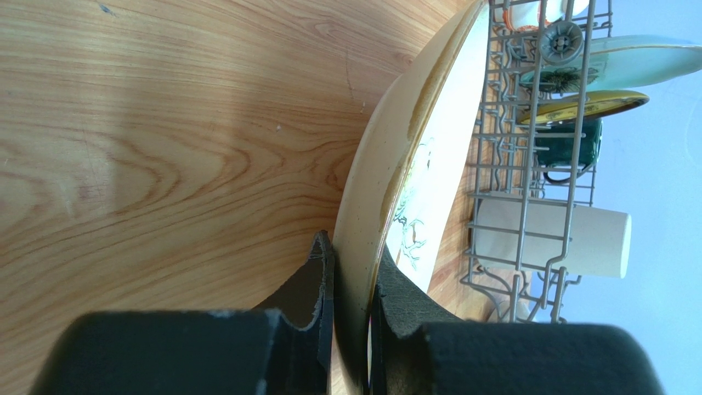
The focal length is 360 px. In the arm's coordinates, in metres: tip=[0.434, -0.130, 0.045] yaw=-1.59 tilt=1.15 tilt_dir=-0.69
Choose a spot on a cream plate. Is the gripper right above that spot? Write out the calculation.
Cream plate: at (408, 127)
Going straight down, the gripper lands at: (298, 236)
Offset right in the picture: about -0.030 m (measured parallel to the ground, though from here the point appears right of the landing spot)
Offset up in the picture: about 0.043 m
Picture right, in the arm's axes = (cos(yaw), sin(yaw)) = (cos(-1.59), sin(-1.59)) = (-0.019, -1.000)
Picture up, in the arm's axes = (-sin(yaw), cos(yaw)) = (1.000, -0.019)
Move = offset right * picture right + offset up * picture up = -0.030 * (-0.019, -1.000) + 0.043 * (1.000, -0.019) = (0.044, 0.029) m
New position = tip + move = (0.434, -0.130) + (0.044, 0.029) = (0.478, -0.101) m
Distance to move = sqrt(0.044^2 + 0.029^2) = 0.053 m
Lined up (within 0.02 m)? 0.053 >= 0.02, so no
